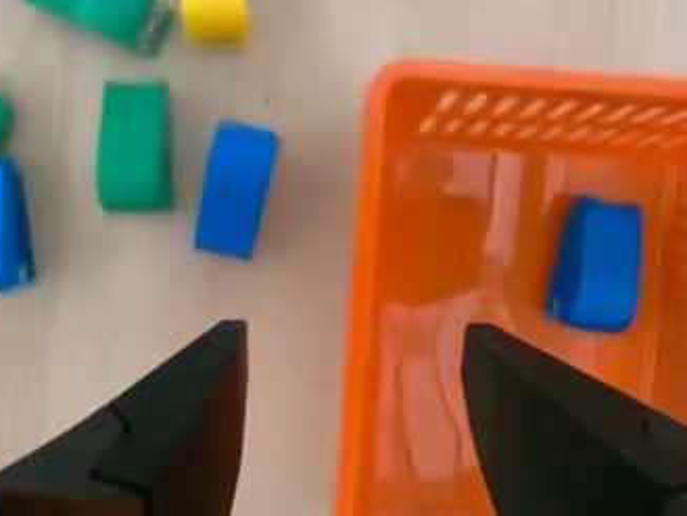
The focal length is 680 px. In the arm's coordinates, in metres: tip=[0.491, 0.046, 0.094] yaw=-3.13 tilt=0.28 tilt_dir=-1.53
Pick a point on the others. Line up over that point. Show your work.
Others: at (132, 145)
Going straight down, the gripper lands at: (345, 300)
Gap right in the picture ≈ -0.058 m
Gap up in the picture ≈ 0.039 m
Picture right, in the arm's axes = (cos(yaw), sin(yaw)) = (cos(-3.13), sin(-3.13)) = (-1.000, -0.012)
Picture up, in the arm's axes = (-sin(yaw), cos(yaw)) = (0.012, -1.000)
Move = gap right * picture right + gap up * picture up = -0.058 * (-1.000, -0.012) + 0.039 * (0.012, -1.000) = (0.058, -0.038) m
Goal = tip + move = (0.491, 0.046) + (0.058, -0.038) = (0.549, 0.008) m
Length of the move = sqrt(0.058^2 + (-0.038)^2) = 0.069 m
Lined up before moving (within 0.02 m)? 0.069 >= 0.02, so no
